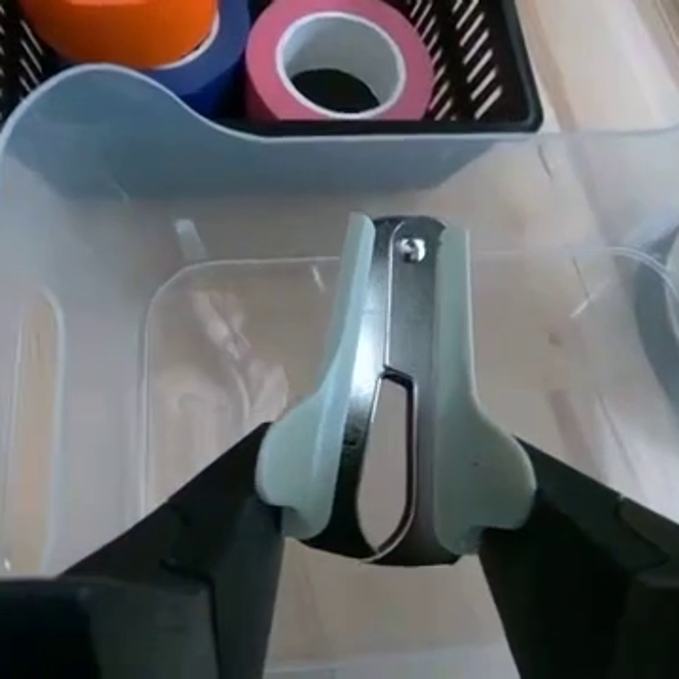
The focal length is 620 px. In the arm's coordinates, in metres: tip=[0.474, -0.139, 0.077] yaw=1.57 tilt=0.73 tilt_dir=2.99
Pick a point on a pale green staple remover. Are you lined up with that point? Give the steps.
Pale green staple remover: at (393, 408)
Going straight down, the gripper lands at: (386, 441)
Offset right in the image ≈ -0.002 m
Offset up in the image ≈ 0.002 m
Image right, in the arm's axes = (cos(yaw), sin(yaw)) = (cos(1.57), sin(1.57)) = (0.001, 1.000)
Image up, in the arm's axes = (-sin(yaw), cos(yaw)) = (-1.000, 0.001)
Move = offset right · image right + offset up · image up = -0.002 · (0.001, 1.000) + 0.002 · (-1.000, 0.001) = (-0.002, -0.002) m
Goal = tip + move = (0.474, -0.139) + (-0.002, -0.002) = (0.472, -0.141) m
Length of the move = √((-0.002)² + (-0.002)²) = 0.003 m
Lined up (within 0.02 m)? 0.003 < 0.02, so yes
